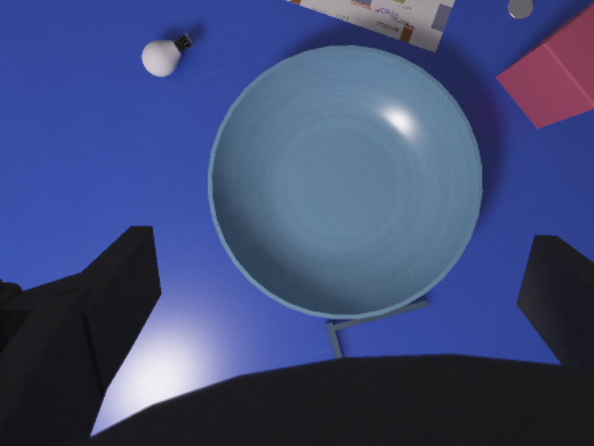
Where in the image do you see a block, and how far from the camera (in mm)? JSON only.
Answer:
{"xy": [576, 61], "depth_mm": 257}

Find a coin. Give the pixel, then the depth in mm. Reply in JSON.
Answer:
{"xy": [520, 7], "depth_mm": 320}

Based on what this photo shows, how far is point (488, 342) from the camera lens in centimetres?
33.0

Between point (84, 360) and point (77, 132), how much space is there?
30.0 centimetres

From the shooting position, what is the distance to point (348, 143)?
1.063 feet

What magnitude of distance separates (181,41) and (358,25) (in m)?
0.135

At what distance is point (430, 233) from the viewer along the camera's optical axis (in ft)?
1.017

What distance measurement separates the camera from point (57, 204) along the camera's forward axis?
335 mm

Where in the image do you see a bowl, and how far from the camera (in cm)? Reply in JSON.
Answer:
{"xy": [345, 183], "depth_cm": 32.5}

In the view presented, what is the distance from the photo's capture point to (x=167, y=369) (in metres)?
0.337

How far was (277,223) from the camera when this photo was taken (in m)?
0.325

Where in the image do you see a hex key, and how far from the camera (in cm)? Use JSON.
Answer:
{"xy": [342, 325], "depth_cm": 32.5}

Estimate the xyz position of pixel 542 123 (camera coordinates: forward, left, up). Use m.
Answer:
(0.313, -0.180, 0.073)

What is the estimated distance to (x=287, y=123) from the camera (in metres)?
0.319

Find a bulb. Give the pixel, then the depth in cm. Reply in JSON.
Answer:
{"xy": [164, 55], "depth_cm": 30.6}

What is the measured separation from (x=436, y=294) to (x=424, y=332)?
0.030 metres

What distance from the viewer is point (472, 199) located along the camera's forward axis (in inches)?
11.48

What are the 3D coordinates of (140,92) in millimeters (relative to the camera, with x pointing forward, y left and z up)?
(331, 123, 103)

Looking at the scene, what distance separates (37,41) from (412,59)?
0.294m
